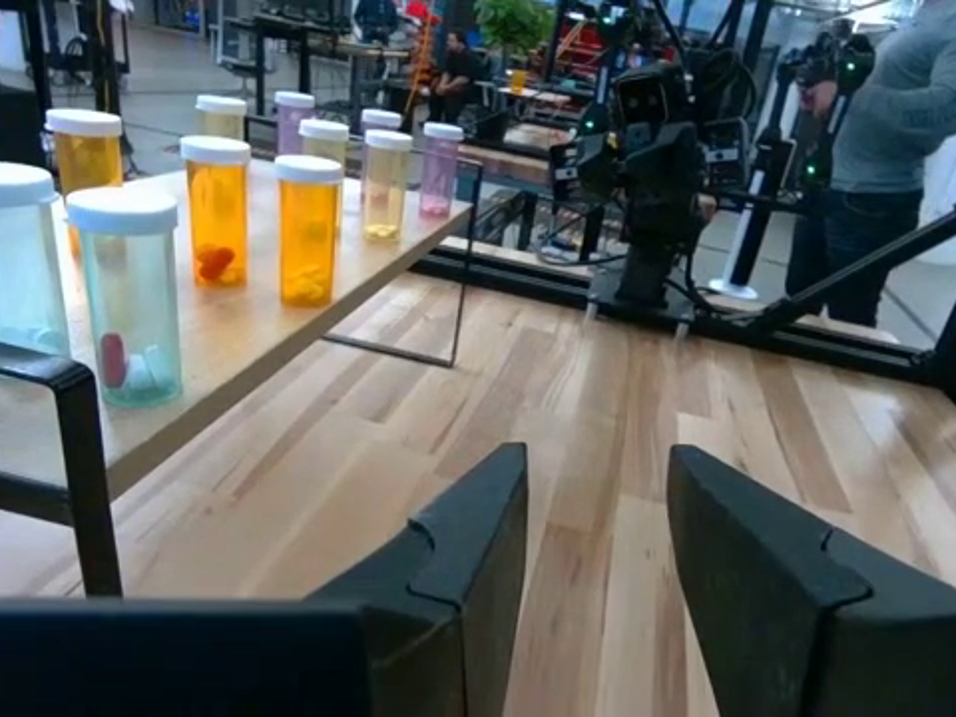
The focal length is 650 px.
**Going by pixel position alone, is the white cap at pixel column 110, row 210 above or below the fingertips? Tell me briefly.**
The white cap at pixel column 110, row 210 appears above the fingertips in the photo.

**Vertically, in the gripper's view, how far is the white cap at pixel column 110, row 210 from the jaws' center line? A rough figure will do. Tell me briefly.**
Go 4 cm up.

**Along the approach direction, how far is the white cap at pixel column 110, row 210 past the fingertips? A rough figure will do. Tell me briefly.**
Approximately 7 cm.

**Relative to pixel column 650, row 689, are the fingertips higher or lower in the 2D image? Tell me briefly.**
The fingertips are higher in the 2D image.

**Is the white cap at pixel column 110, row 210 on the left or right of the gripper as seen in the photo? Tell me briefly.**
Left, judging by the image.

